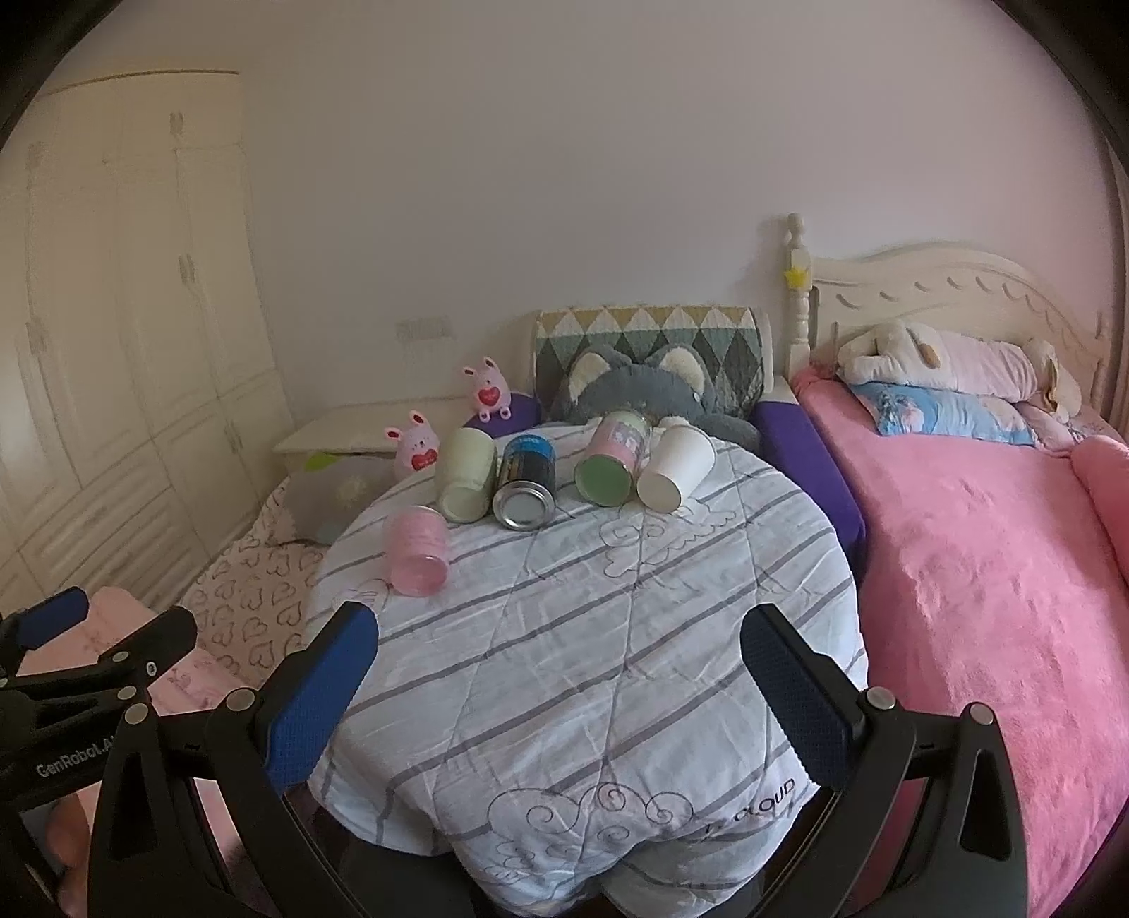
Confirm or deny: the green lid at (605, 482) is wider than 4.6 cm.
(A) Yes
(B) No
(A)
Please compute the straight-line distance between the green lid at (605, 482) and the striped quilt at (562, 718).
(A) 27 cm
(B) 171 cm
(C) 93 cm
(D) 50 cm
(A)
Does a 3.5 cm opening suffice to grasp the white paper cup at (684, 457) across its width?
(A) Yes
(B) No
(B)
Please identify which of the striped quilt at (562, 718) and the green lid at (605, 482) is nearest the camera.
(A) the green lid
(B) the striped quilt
(B)
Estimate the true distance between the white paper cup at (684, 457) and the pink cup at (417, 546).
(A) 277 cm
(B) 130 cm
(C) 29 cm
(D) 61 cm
(C)
